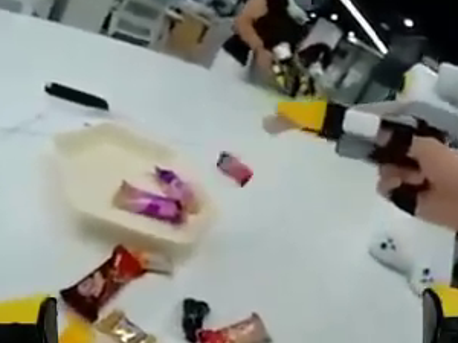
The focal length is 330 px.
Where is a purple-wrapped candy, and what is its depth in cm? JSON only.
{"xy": [135, 200], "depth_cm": 34.8}
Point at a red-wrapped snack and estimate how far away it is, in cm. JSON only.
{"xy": [98, 287], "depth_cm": 23.2}
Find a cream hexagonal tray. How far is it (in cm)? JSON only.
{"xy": [98, 157], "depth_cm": 39.6}
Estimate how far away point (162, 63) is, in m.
1.025
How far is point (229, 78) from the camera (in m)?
1.401
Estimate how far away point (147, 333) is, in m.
0.226
